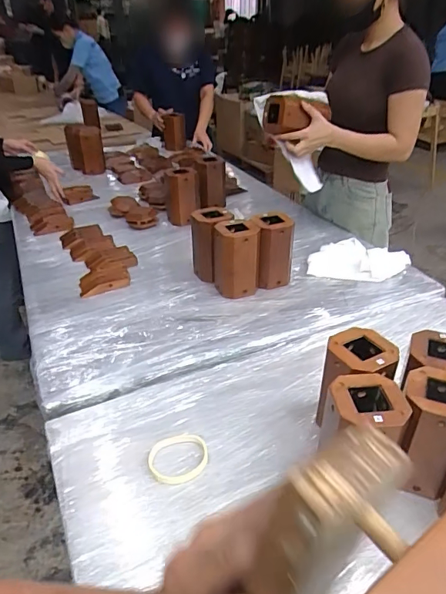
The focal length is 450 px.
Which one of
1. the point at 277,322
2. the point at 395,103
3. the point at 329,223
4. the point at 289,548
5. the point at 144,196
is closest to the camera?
the point at 289,548

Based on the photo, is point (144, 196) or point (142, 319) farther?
point (144, 196)

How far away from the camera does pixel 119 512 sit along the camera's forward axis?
26.15 inches

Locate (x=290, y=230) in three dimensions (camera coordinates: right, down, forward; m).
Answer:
(0.169, -0.165, 1.130)

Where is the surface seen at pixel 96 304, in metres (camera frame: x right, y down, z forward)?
(-0.319, 0.020, 1.148)

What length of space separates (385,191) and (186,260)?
0.710 m

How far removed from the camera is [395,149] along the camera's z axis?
1391 mm

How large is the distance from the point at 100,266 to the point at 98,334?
1.054ft

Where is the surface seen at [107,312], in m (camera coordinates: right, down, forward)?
(-0.284, 0.038, 1.115)

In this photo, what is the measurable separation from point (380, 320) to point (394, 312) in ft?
0.182

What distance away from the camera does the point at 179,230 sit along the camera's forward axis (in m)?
1.570

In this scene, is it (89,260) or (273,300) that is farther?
(89,260)

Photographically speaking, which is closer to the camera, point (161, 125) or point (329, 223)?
point (329, 223)

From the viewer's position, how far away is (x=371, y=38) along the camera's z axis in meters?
1.325

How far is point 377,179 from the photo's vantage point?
1.476 meters

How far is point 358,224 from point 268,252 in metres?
0.579

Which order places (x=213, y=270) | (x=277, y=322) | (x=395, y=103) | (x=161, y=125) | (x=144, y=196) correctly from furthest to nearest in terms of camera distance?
(x=161, y=125)
(x=144, y=196)
(x=395, y=103)
(x=213, y=270)
(x=277, y=322)

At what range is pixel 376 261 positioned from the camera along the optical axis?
125.6 centimetres

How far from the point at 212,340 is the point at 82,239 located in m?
0.671

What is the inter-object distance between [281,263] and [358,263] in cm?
25.2

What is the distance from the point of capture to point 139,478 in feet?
2.330

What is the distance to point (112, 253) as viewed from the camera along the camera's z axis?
52.94 inches

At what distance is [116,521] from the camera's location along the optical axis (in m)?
0.653
